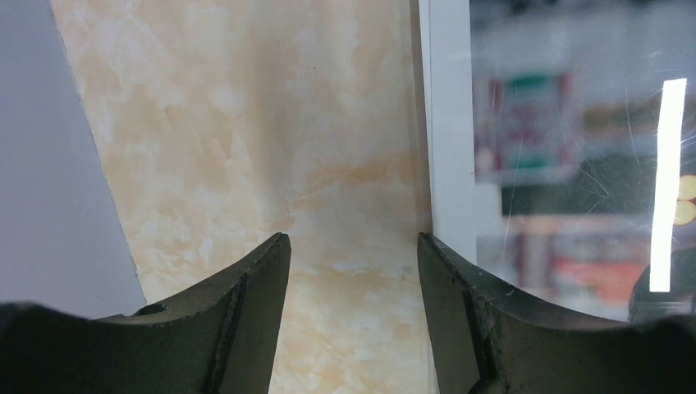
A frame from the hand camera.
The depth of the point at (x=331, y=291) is 17.2 cm.
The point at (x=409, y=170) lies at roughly 14.5 cm from the camera.
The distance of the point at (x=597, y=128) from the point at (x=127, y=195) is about 22.1 cm.
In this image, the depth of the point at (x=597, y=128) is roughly 11.8 cm.
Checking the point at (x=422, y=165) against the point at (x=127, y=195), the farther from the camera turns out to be the point at (x=127, y=195).
